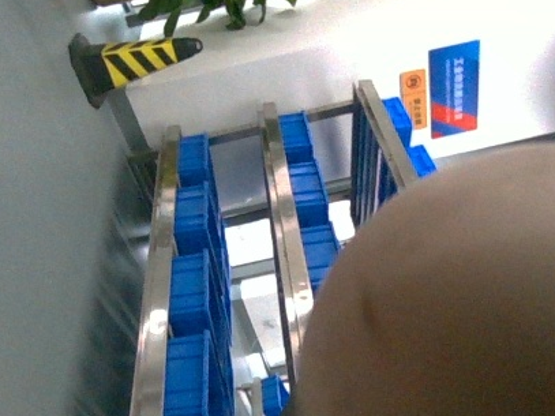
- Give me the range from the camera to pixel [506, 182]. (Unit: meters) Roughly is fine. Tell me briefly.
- The camera sees pixel [506, 182] at a depth of 0.08 meters.
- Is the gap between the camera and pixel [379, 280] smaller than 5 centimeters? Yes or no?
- no
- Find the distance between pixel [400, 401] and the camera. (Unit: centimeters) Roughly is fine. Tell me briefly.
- The camera sees pixel [400, 401] at a depth of 7 centimeters.
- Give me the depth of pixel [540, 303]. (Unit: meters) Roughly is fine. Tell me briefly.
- Pixel [540, 303] is at a depth of 0.06 meters.
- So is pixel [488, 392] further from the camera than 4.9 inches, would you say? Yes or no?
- no
